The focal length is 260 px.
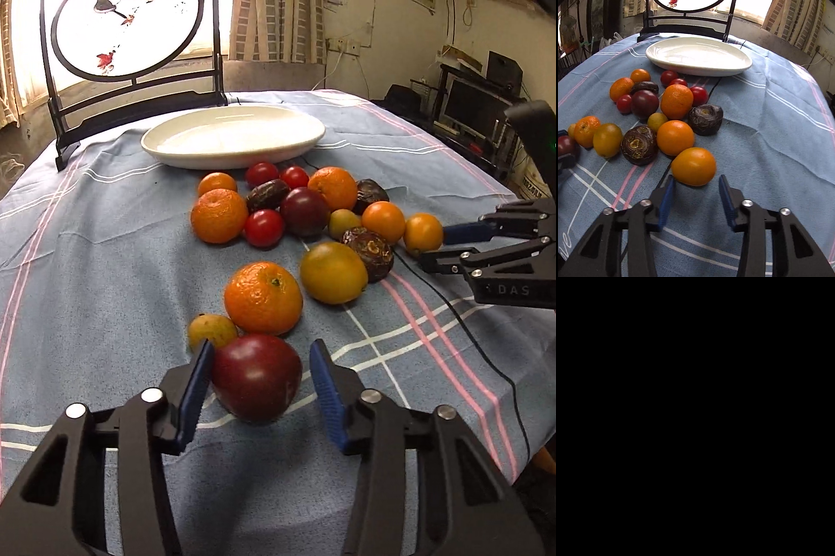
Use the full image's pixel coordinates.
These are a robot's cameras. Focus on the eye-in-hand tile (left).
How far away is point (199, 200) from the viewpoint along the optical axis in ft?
0.61

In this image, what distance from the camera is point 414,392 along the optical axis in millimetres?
121

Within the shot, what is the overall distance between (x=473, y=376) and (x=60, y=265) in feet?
1.02

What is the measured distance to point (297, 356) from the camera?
0.11 metres

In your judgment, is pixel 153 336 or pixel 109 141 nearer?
pixel 153 336

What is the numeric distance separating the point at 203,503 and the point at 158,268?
15.2 cm

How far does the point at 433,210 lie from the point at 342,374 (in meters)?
0.25

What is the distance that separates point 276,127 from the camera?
1.235 feet

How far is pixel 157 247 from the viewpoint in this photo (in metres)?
0.19

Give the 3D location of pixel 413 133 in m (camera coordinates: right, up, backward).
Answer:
(0.298, 0.311, -0.453)

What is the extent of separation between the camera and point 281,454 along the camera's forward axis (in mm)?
101

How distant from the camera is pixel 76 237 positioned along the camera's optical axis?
17.9 cm

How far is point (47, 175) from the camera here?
30.3 cm

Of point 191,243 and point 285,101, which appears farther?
point 285,101

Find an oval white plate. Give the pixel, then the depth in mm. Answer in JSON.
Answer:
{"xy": [233, 137], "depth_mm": 347}

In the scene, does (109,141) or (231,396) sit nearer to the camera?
(231,396)

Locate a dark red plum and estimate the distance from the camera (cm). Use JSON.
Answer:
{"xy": [258, 376], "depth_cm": 9.6}

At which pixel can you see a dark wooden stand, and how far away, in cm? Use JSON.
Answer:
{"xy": [138, 112], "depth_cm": 39.0}

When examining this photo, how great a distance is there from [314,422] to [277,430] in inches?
0.73

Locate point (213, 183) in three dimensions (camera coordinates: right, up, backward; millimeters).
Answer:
(-55, 81, -211)
